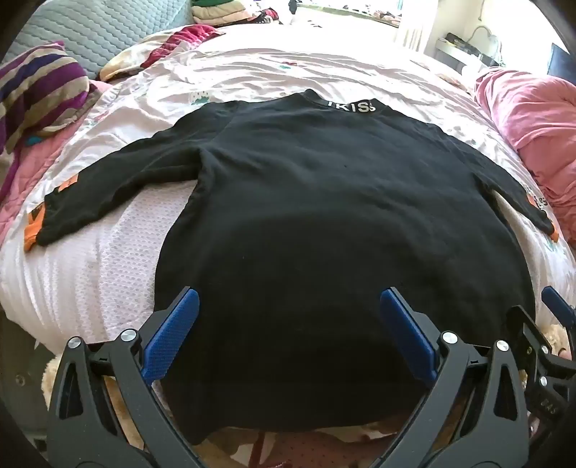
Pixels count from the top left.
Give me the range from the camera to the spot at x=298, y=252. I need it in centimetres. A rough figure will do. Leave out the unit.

16

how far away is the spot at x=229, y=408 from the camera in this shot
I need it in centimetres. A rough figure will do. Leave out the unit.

11

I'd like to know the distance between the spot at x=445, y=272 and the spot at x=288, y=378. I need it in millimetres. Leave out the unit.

158

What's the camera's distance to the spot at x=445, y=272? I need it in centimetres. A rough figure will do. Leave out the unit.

16

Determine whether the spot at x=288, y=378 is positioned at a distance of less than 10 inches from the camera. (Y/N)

Y

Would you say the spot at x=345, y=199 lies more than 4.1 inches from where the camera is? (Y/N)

Y

